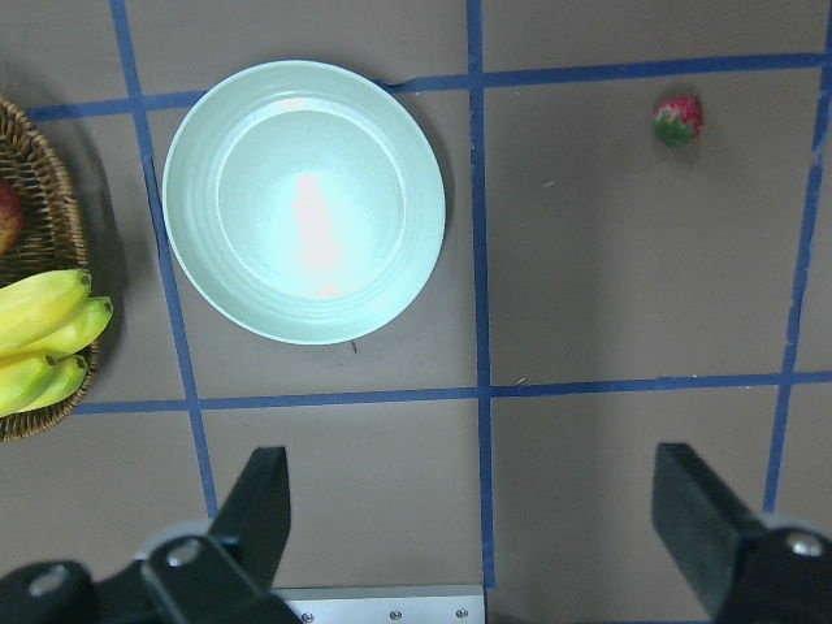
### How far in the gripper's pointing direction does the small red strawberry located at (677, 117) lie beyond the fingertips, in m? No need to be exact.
0.27 m

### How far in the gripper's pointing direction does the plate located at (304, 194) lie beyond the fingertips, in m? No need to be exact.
0.29 m

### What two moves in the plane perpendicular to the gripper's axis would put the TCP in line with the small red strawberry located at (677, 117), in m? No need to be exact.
0.15 m to the right, 0.11 m up

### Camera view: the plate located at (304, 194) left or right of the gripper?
Left

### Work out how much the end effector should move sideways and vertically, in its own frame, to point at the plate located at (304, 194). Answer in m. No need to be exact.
0.11 m to the left, 0.06 m up

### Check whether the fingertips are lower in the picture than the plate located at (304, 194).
Yes

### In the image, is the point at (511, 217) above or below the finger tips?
Above

